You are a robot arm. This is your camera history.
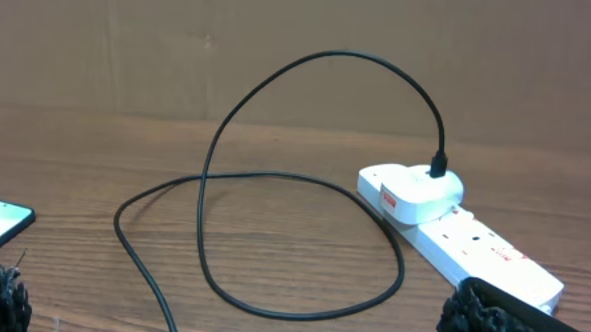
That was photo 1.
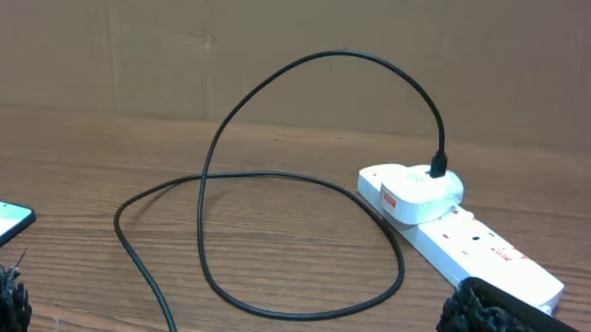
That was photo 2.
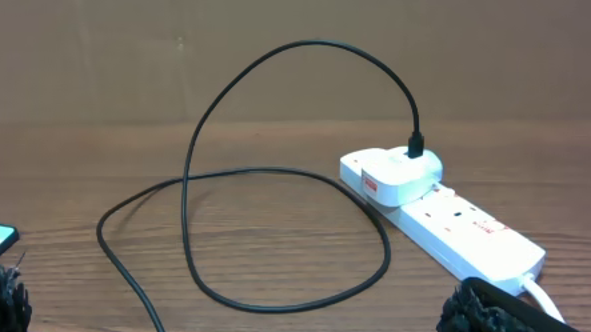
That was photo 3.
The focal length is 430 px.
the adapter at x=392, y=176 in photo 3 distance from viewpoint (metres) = 0.39
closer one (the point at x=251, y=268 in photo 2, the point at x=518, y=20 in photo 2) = point at x=251, y=268 in photo 2
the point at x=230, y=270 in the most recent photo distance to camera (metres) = 0.36
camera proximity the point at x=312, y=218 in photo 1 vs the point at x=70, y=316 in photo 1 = point at x=70, y=316 in photo 1
